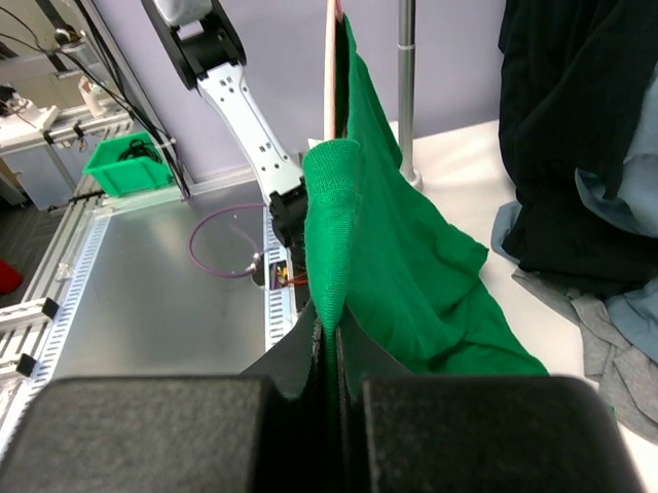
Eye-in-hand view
Does pixel column 142, row 173 appear closer to the camera than pixel column 540, row 41 in this picture? Yes or no? Answer: no
Does pixel column 248, row 276 appear closer to the camera than pixel column 428, row 420 in this picture? Yes or no? Answer: no
Work out how far pixel column 516, row 204 is from the camera's viewpoint. Measure in inches. Answer: 24.9 in
